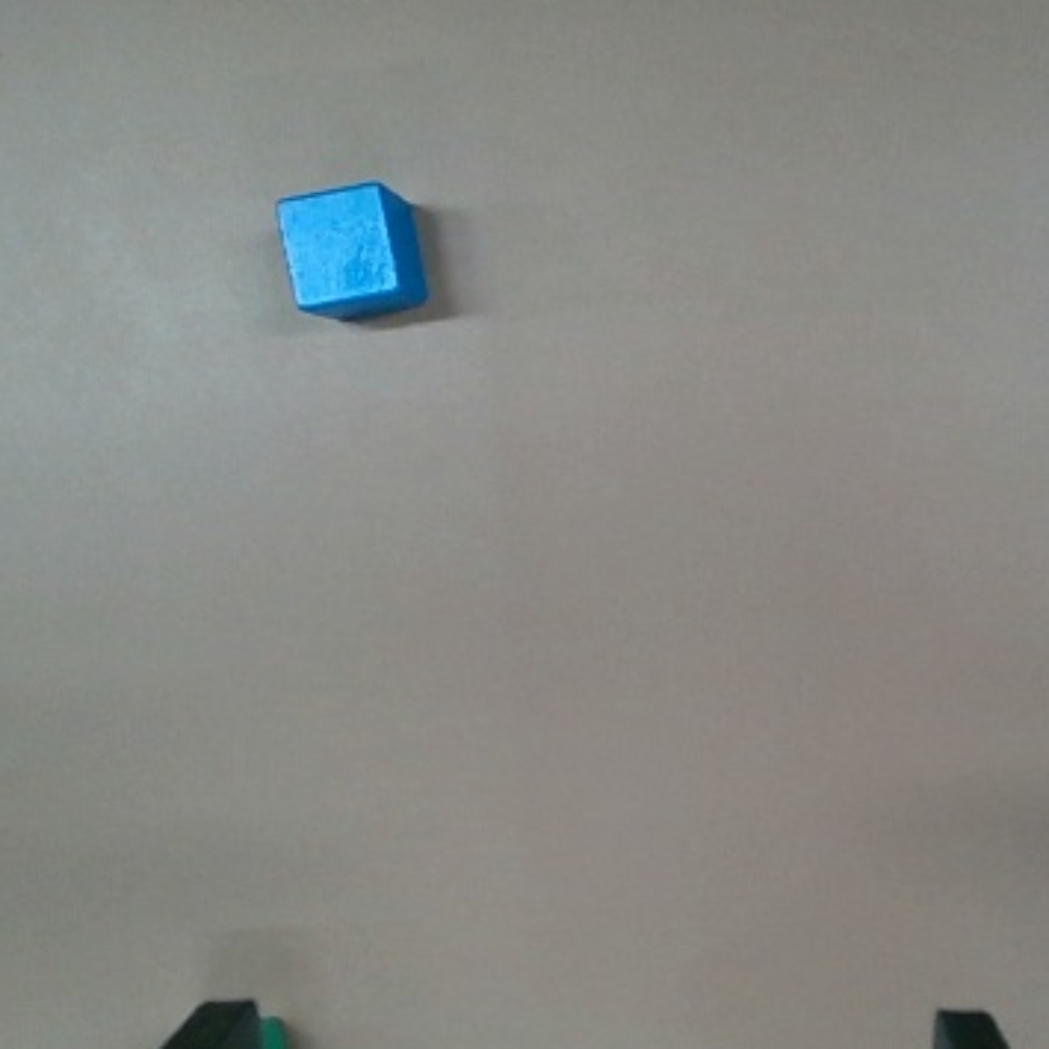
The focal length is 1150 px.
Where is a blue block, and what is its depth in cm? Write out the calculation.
Pixel: (353, 246)
Edges: (286, 264), (417, 240)
Size in the image = sqrt((417 - 286)^2 + (264 - 240)^2) = 133 px
True size ≈ 6.0 cm
Distance = focal length * true size / size in the image = 1150 * 6.0 / 133 = 51.9 cm
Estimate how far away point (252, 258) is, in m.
0.556
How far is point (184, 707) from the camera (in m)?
0.599
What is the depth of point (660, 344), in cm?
55.6
